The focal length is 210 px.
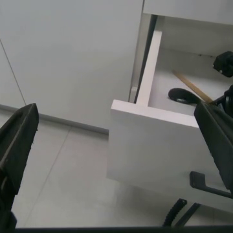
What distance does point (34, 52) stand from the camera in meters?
0.599

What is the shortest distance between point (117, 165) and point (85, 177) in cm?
42.2

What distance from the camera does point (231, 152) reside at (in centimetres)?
9.6

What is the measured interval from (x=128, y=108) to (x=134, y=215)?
550mm

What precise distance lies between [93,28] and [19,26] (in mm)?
206

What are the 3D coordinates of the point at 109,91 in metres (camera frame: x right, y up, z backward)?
(-0.022, 0.076, -0.650)

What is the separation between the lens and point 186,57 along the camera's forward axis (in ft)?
2.206

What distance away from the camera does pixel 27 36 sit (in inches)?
22.13

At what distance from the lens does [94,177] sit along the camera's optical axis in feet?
2.511

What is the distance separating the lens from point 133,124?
0.907 feet

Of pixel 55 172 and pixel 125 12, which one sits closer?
pixel 125 12

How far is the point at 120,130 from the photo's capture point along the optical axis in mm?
295

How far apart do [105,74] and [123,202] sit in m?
0.432

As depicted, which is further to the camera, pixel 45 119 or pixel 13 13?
pixel 45 119

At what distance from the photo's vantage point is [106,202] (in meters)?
0.714

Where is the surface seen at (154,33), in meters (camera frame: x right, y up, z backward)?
(0.086, 0.185, -0.485)

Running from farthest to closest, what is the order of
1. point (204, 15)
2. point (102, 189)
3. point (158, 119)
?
point (102, 189), point (204, 15), point (158, 119)

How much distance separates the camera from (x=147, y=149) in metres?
0.315

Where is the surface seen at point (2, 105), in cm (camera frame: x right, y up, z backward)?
(-49.8, 4.6, -88.8)

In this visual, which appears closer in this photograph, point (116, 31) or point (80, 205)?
point (116, 31)

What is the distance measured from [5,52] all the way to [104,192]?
55.7 cm

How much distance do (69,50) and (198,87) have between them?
36.3 centimetres

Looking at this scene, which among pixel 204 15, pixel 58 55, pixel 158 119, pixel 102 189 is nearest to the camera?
pixel 158 119
